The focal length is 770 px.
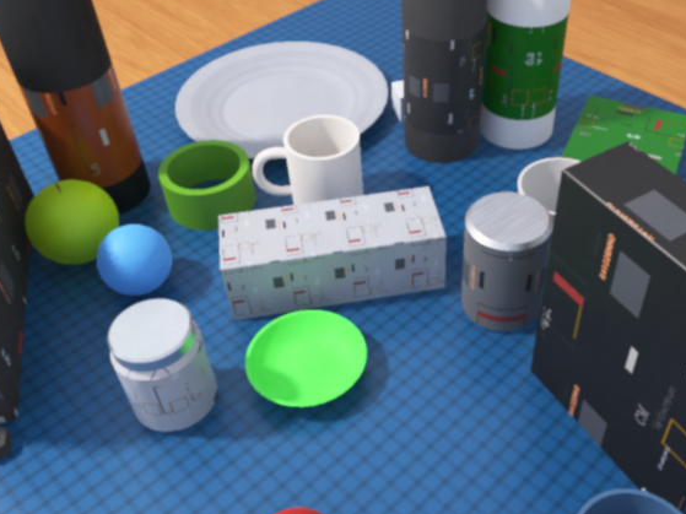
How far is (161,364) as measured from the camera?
0.588 meters

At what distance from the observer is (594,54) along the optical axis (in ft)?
7.070

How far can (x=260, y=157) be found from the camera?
79.1cm

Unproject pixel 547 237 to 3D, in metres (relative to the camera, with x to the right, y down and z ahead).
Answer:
(0.169, -0.016, 0.626)

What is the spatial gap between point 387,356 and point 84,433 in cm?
25.8

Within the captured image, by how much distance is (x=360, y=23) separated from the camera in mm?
1120

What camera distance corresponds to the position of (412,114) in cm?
85.0

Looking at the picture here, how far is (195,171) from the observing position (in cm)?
86.7

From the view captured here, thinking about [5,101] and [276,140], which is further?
[5,101]

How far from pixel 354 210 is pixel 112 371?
0.843ft

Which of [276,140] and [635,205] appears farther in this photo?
[276,140]

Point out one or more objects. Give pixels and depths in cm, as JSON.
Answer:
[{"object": "mug", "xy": [312, 171], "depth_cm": 76.7}, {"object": "box", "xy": [331, 252], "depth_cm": 68.6}, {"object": "bowl", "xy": [306, 358], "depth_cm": 68.6}]

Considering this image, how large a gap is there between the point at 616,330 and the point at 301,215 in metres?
0.319

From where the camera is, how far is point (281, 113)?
3.152 feet

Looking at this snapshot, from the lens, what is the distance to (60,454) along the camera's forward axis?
0.642 m

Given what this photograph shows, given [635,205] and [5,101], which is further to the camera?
[5,101]

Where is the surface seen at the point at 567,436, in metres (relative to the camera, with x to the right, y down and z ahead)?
(0.182, 0.145, 0.612)

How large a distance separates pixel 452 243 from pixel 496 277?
14.3 cm
